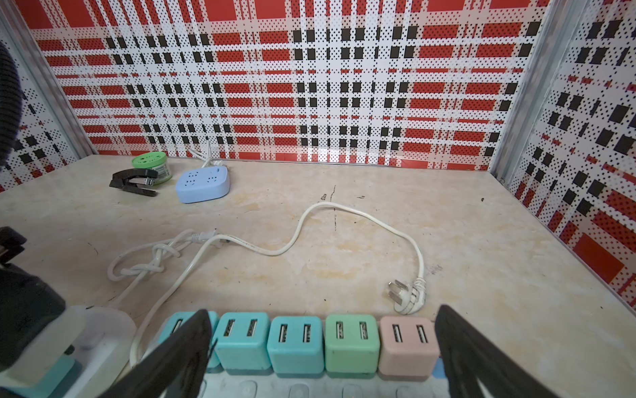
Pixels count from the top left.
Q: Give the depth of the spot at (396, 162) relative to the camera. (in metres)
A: around 0.623 metres
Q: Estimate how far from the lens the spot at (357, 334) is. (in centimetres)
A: around 17.1 centimetres
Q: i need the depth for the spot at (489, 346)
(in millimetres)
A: around 71 millimetres
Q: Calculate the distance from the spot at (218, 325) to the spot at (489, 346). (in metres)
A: around 0.177 metres
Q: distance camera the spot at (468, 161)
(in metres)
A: around 0.576 metres
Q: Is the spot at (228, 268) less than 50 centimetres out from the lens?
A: yes
